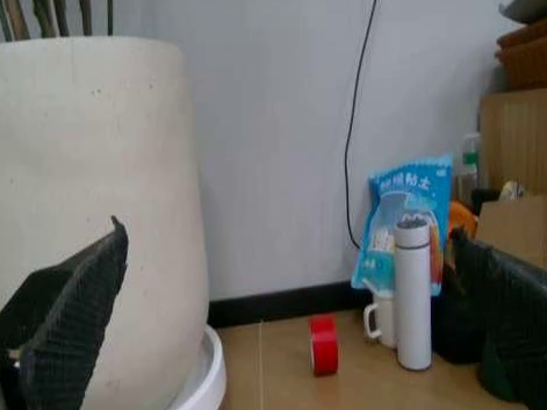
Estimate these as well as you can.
What's the extra depth of the point at (x=252, y=223) beyond the point at (x=420, y=246)?
A: 27.3 cm B: 13.7 cm
A
Need depth of the point at (x=199, y=26) from the camera.
A: 55.3 cm B: 32.5 cm C: 19.1 cm D: 94.1 cm
D
Which one is more distant from the lens: the point at (x=239, y=319) or the point at (x=466, y=395)?
A: the point at (x=466, y=395) B: the point at (x=239, y=319)
B
For this image, determine the depth of the point at (x=375, y=99).
A: 97.4 cm B: 171.2 cm
A
